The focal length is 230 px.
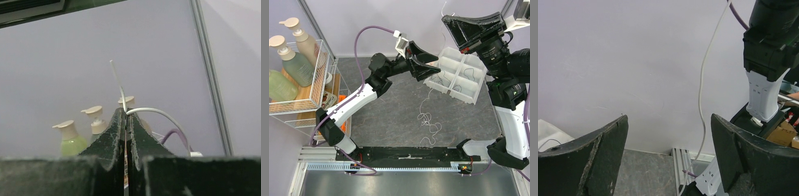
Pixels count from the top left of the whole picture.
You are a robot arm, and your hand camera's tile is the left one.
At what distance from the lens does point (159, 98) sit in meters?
0.903

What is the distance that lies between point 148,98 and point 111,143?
0.798 m

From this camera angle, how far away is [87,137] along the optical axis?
82.7cm

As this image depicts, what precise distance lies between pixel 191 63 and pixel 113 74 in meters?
0.321

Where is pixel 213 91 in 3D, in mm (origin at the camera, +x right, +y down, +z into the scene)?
(344, -28, 971)

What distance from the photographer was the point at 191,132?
0.968m

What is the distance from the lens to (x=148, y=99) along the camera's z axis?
0.888m

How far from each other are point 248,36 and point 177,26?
10.15 inches

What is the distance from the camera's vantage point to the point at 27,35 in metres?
0.732

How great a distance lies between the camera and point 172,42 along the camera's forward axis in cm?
89.0

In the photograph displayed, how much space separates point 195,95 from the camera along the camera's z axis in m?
0.952

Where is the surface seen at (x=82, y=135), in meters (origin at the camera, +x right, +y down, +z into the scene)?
(-0.167, 0.131, 0.820)

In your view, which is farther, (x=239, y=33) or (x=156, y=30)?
(x=156, y=30)

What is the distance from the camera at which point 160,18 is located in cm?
86.3

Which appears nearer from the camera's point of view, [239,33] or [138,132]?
[138,132]

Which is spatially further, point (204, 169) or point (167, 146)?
point (167, 146)

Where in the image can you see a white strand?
[147,109]

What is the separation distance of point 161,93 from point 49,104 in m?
0.414
